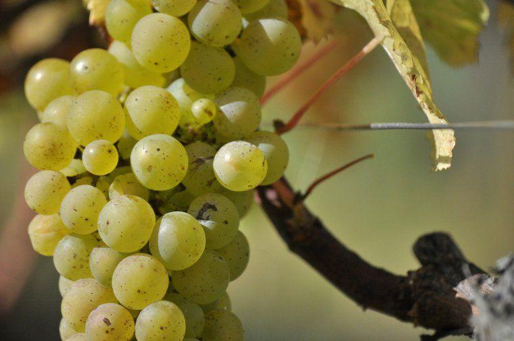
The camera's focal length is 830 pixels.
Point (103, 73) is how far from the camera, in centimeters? Maybe 18.8 cm.
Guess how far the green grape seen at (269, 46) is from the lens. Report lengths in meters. 0.184 m from the camera.
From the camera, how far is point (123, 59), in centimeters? Close to 19.3 cm.
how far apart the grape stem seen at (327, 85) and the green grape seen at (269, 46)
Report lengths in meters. approx 0.025 m
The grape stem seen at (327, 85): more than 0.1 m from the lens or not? Yep.
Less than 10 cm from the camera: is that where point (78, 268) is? Nope.
